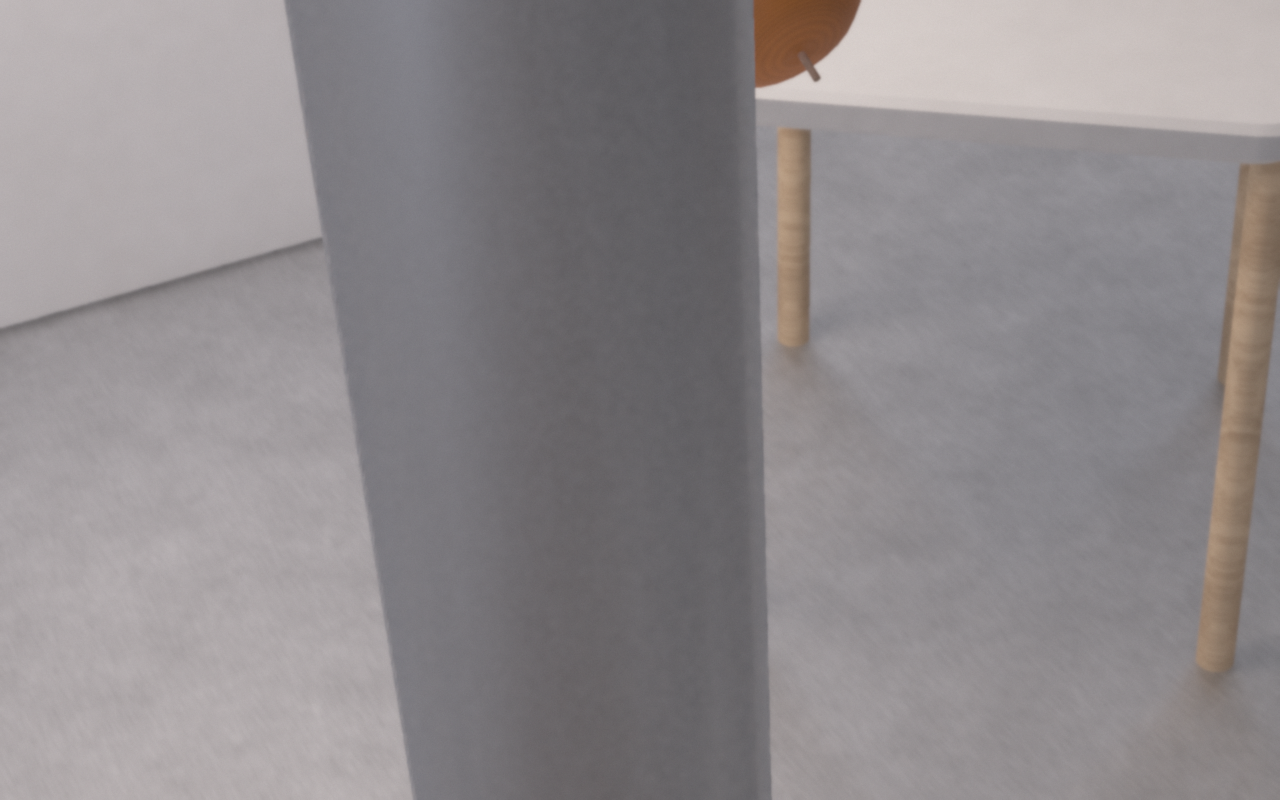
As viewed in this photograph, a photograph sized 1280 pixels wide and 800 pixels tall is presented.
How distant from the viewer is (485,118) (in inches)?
15.56

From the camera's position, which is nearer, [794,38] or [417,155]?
[417,155]

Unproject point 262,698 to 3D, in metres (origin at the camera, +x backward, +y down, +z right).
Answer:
(-2.090, 0.221, -0.280)

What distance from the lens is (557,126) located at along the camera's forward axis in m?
0.396

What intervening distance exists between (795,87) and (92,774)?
70.4 cm

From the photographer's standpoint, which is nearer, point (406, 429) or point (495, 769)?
point (406, 429)

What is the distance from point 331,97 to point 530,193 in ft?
0.107

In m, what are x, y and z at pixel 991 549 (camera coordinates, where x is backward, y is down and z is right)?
(-2.214, 0.118, 0.276)

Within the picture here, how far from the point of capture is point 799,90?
1.883 meters

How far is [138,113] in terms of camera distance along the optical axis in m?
2.472

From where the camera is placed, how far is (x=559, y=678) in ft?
1.564

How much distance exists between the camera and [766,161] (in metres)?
2.731

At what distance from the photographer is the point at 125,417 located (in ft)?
7.869

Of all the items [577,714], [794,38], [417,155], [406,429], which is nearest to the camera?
[417,155]

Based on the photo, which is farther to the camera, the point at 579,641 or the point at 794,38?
the point at 794,38

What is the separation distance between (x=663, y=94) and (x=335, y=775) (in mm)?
1661

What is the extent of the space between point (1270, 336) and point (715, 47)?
5.162 feet

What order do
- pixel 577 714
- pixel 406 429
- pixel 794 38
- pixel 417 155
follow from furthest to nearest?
pixel 794 38, pixel 577 714, pixel 406 429, pixel 417 155

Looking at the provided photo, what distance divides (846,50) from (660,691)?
1.477 m

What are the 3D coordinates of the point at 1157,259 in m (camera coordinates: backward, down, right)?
(-2.563, -0.128, 0.471)

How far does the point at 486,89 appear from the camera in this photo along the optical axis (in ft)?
1.285

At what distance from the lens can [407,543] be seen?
469mm

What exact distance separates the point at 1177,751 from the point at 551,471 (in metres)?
1.638
